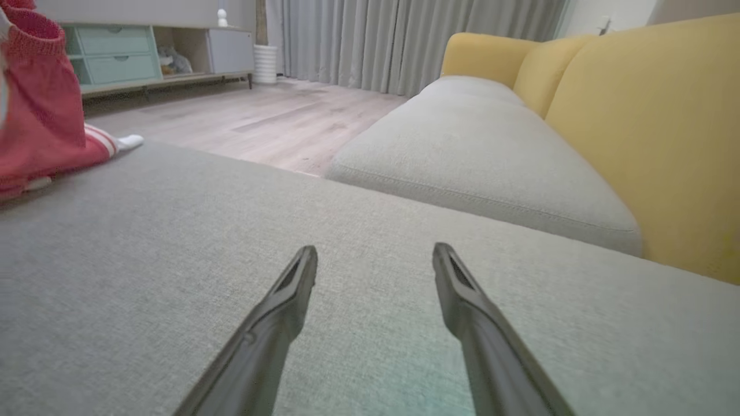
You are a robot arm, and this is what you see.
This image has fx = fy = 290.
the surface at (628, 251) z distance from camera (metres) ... 0.433
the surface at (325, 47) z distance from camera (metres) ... 3.431
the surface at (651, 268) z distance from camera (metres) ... 0.265
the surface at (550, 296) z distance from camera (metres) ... 0.203
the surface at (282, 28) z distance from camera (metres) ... 3.455
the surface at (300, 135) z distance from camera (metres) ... 1.743
